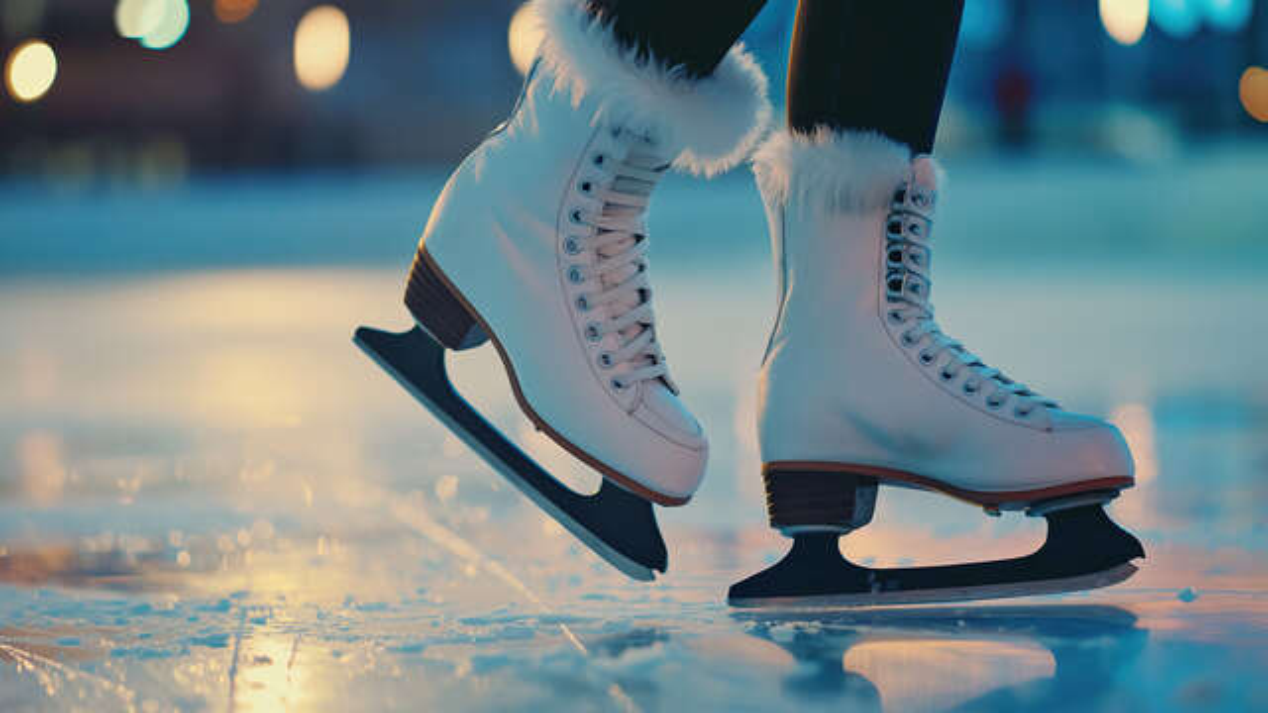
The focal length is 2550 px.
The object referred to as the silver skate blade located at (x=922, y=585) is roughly 0.28 m long.
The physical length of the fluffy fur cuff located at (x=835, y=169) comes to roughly 0.13 m.
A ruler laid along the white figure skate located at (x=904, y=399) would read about 0.35 m.
